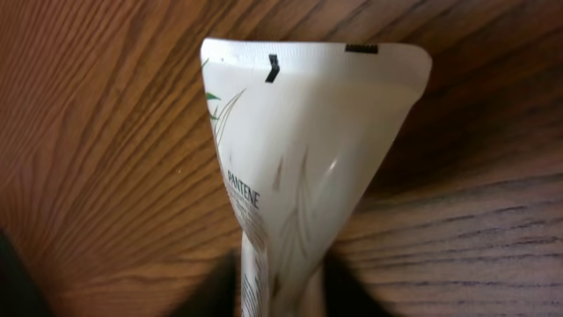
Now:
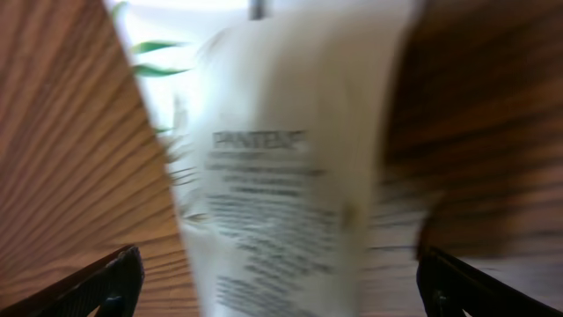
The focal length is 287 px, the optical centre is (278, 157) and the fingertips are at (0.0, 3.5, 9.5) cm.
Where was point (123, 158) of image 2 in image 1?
[198, 181]
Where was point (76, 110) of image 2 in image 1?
[158, 136]
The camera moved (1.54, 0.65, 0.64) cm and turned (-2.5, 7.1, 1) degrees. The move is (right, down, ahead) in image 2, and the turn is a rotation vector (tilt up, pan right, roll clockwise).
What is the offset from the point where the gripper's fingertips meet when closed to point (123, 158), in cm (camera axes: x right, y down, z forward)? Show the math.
In image 1: (198, 181)
Lens distortion: small
Without the rotation = (198, 181) rotated by (2.5, -7.1, -1) degrees = (159, 171)
Shift in x = 159 - 123 = 36 px
Pixels from centre = 159 - 278 = -119 px
Depth = (focal length * move right - pixels from centre * move ahead) / shift = (287 * 1.54 - (-119) * 0.64) / 36 = (441.98 - (-76.16)) / 36 = 518.14 / 36 = 14.4 cm
Right of the camera = (x - centre x) * depth / focal length = (123 - 278) * 14.4 / 287 = -7.8 cm
Down from the camera = (y - centre y) * depth / focal length = (158 - 157) * 14.4 / 287 = 0.1 cm
Offset = (right, down, depth) - fingertips = (-7.8, 0.1, 14.4) - (0.0, 3.5, 9.5) = (-7.8, -3.4, 4.9) cm
Between the fingers? no
